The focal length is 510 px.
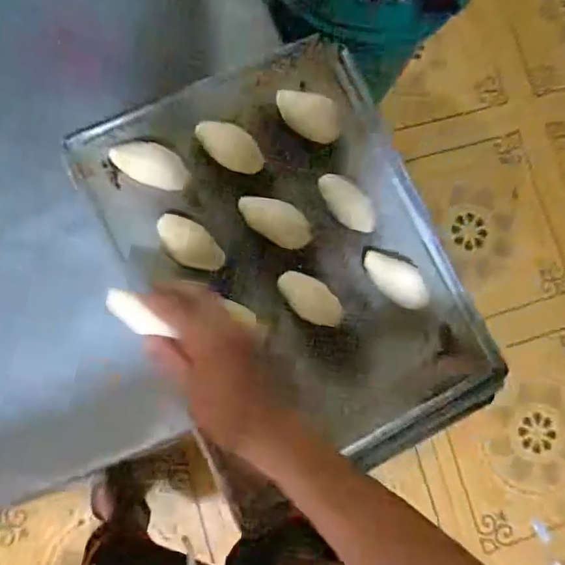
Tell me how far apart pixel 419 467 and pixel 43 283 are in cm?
109.5

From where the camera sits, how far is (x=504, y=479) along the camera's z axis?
4.519 ft

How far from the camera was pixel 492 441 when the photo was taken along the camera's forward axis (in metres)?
1.39

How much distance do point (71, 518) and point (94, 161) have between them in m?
1.06

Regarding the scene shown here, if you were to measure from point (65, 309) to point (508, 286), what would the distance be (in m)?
1.28

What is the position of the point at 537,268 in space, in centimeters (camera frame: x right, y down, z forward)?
(73.9, -4.1, 146.8)

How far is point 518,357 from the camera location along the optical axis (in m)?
1.50

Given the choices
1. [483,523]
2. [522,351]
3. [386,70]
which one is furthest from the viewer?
[522,351]

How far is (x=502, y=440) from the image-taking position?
139.6cm

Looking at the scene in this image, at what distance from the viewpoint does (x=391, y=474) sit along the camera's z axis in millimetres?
1363

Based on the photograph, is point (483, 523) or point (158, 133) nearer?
point (158, 133)

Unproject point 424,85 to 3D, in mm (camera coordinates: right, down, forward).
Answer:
(437, -605, 1556)

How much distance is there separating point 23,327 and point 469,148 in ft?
4.40

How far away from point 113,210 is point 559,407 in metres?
1.36

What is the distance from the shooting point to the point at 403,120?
62.43 inches

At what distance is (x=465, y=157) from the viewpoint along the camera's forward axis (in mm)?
1563

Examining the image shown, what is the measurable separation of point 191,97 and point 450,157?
1.22 meters

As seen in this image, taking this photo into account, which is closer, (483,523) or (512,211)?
(483,523)

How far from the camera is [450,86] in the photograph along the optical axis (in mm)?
1548

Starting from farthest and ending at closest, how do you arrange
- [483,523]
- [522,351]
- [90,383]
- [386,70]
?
[522,351] > [483,523] > [386,70] > [90,383]

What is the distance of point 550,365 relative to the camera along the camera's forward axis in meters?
1.45

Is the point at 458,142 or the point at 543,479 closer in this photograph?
the point at 543,479

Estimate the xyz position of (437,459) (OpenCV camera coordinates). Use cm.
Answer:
(42.3, 48.4, 138.1)
